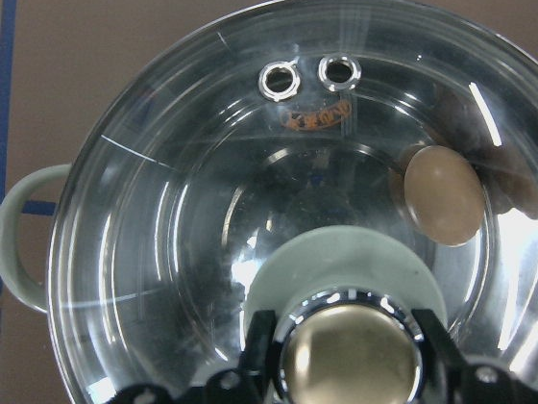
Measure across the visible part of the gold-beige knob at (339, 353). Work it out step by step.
Physical span ≈ 4.0 cm
Endpoints: (282, 353), (418, 353)
Span in the image = 418 − 282 = 136 px
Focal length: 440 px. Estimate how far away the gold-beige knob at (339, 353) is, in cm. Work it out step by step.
Depth = focal length × physical span / span in the image = 440 × 4.0 / 136 = 12.9 cm
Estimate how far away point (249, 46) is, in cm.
19.8
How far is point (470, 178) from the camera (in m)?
0.241
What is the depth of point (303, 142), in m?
0.275
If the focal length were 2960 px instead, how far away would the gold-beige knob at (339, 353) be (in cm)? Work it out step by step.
Depth = focal length × physical span / span in the image = 2960 × 4.0 / 136 = 87.1 cm
